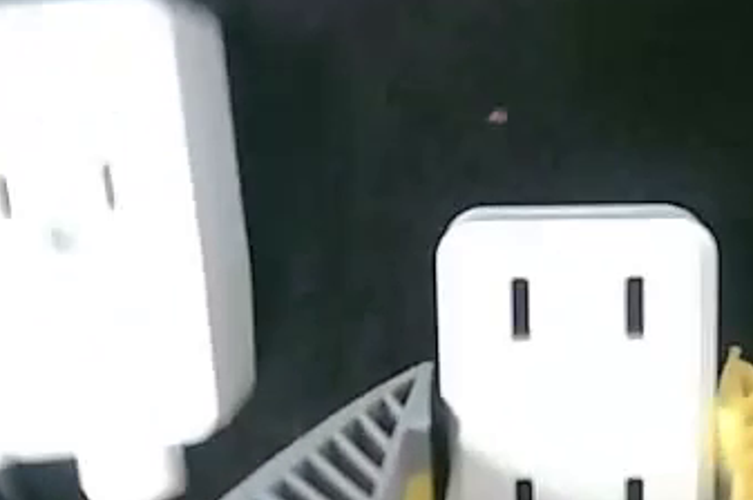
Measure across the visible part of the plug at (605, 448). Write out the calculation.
Actual size ≈ 2.9 cm
Edge pixels: (452, 448), (709, 448)
Size in the image = 709 - 452 = 257 px
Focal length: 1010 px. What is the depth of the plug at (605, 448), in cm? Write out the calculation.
Depth = focal length · actual size / size in the image = 1010 · 2.9 / 257 = 11.4 cm
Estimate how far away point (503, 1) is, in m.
0.133
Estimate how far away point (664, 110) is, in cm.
13.3
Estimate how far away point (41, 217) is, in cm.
11.7
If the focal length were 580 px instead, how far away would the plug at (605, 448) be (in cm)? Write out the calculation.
Depth = focal length · actual size / size in the image = 580 · 2.9 / 257 = 6.5 cm
